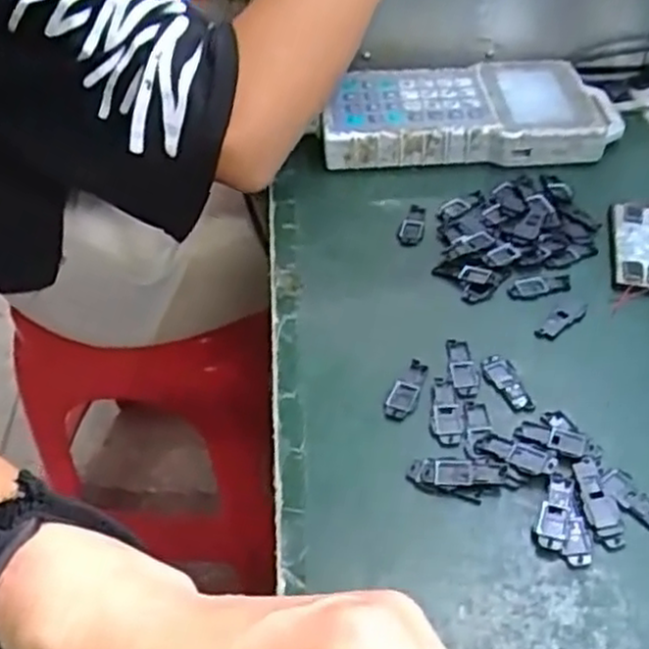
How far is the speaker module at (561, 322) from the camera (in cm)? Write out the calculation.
Opposite edges: (536, 337), (584, 304)
Actual size ≈ 3.4 cm
Size in pixels = √((584 − 536)² + (337 − 304)²) = 58 px
Focal length ≈ 760 px
Depth = focal length × actual size / size in pixels = 760 × 3.4 / 58 = 44.6 cm
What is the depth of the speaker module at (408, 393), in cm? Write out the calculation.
Opposite edges: (420, 361), (390, 419)
Actual size ≈ 3.5 cm
Size in pixels = √((420 − 390)² + (419 − 361)²) = 65 px
Depth = focal length × actual size / size in pixels = 760 × 3.5 / 65 = 40.9 cm
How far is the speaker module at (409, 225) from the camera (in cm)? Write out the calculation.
Opposite edges: (417, 204), (405, 247)
Actual size ≈ 2.9 cm
Size in pixels = √((417 − 405)² + (247 − 204)²) = 45 px
Depth = focal length × actual size / size in pixels = 760 × 2.9 / 45 = 49.0 cm
